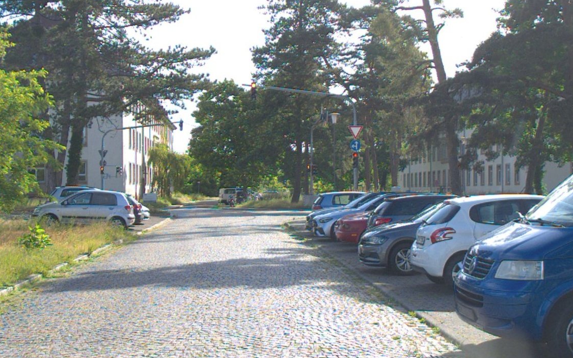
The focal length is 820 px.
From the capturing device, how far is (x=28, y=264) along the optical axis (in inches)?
600

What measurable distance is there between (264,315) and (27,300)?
4.01 m

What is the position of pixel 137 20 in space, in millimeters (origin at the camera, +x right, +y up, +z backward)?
(-10081, 10203, -55319)

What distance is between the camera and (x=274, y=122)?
243 ft

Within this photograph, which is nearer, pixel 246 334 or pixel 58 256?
pixel 246 334

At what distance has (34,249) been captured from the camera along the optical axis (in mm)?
16968

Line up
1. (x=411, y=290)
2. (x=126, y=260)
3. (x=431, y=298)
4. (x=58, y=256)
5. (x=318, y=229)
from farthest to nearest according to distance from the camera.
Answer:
(x=318, y=229) → (x=126, y=260) → (x=58, y=256) → (x=411, y=290) → (x=431, y=298)

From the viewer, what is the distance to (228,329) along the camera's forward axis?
9102mm

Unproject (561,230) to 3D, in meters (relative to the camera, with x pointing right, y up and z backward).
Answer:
(2.53, -0.46, -7.69)

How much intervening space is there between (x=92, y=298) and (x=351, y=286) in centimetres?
449

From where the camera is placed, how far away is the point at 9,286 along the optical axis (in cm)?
1295

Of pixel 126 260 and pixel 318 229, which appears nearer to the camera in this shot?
pixel 126 260

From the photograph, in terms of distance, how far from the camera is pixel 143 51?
53946 mm

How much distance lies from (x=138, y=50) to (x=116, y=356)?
149 feet

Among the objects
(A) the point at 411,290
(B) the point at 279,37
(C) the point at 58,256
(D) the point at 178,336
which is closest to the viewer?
(D) the point at 178,336

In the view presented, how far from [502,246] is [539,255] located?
486 millimetres

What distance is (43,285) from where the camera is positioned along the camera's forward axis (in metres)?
13.9

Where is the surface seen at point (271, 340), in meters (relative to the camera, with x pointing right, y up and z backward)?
(-0.15, -1.61, -8.56)

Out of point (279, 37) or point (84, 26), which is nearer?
point (84, 26)

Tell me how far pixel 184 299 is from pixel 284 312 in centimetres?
185

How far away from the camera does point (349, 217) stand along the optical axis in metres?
22.1

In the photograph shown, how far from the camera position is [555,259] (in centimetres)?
756

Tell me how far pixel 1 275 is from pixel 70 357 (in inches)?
257
